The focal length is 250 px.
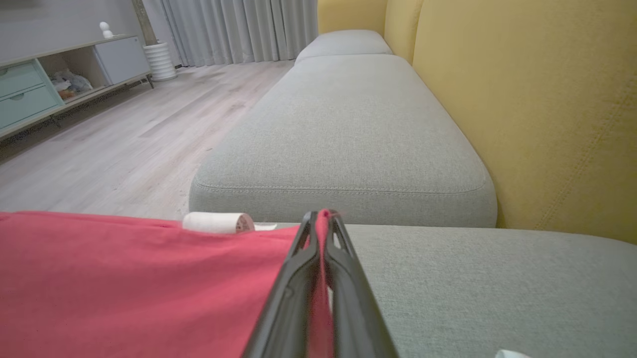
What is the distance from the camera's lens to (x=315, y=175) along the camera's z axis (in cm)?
41.1

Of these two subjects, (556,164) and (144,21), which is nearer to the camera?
(556,164)

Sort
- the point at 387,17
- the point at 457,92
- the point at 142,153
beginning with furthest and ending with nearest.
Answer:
1. the point at 387,17
2. the point at 142,153
3. the point at 457,92

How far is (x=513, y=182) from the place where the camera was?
390 mm

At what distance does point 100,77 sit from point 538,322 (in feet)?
9.553

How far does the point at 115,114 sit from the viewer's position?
191.5cm

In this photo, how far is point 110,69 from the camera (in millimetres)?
1988

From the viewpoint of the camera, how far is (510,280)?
216mm

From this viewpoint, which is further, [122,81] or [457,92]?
[122,81]

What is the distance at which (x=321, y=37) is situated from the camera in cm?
189.3

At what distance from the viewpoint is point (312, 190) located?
401mm

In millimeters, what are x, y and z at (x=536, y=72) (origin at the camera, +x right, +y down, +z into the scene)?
(321, -187, 347)

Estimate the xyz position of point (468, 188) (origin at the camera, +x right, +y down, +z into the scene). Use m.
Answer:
(0.235, -0.015, 0.382)

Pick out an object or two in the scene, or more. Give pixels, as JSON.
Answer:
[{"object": "white tape roll", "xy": [217, 223]}]

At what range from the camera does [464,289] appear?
0.683ft

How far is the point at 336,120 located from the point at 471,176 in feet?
0.913

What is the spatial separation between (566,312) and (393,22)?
1.931 m

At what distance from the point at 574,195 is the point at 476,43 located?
41.4cm
